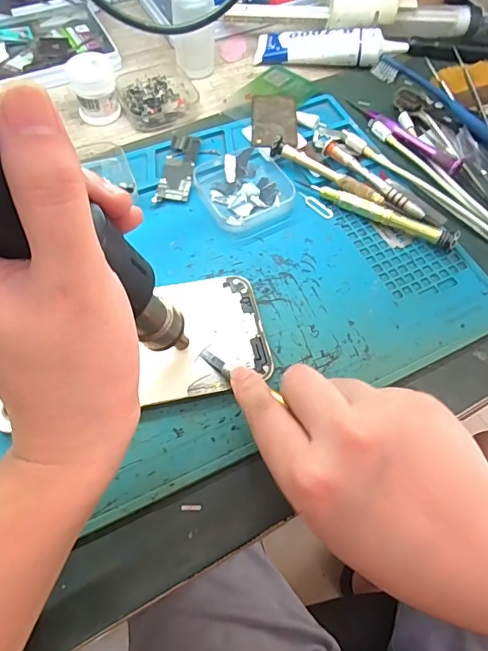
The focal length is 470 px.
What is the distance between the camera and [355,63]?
0.424 m

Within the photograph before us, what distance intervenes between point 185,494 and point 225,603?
0.219 meters

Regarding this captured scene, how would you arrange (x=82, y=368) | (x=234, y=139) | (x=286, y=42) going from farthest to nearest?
1. (x=286, y=42)
2. (x=234, y=139)
3. (x=82, y=368)

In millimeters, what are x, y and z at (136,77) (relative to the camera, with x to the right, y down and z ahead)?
(-95, -218, 411)

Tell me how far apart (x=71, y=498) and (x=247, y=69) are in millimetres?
405

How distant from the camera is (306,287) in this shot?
0.317 m

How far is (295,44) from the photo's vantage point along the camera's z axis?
1.411 ft

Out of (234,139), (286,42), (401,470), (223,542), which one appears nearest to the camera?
(401,470)

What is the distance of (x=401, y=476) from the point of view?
0.586 ft

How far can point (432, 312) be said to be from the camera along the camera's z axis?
31.2 cm

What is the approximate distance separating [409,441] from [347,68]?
37.8 cm

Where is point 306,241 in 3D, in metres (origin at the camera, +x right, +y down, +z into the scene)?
(0.045, -0.061, 0.337)

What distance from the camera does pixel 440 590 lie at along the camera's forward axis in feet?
0.578

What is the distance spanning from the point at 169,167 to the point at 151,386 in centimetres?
17.9

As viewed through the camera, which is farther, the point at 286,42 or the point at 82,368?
the point at 286,42

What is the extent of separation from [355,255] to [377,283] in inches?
1.05

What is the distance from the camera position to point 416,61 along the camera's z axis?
441mm

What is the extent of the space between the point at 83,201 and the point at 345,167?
0.266 meters

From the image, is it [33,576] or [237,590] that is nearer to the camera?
[33,576]

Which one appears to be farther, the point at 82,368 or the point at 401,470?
the point at 401,470

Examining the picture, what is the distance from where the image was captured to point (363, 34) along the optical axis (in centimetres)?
41.5

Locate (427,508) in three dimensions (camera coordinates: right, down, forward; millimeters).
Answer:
(70, 69, 177)

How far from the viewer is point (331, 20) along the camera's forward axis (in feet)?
1.409
